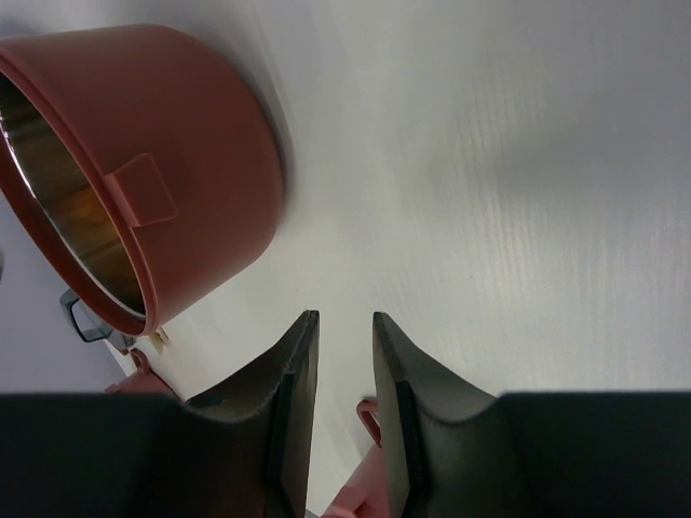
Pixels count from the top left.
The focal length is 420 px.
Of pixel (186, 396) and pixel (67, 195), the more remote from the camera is pixel (186, 396).
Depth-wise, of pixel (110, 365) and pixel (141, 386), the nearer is pixel (141, 386).
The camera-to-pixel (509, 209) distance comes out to 163 mm.
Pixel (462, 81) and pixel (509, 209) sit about 51 mm from each other.
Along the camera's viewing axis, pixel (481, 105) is 149 mm out.
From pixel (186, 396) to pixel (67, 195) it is 421 mm.
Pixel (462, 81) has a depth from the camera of 149 mm.
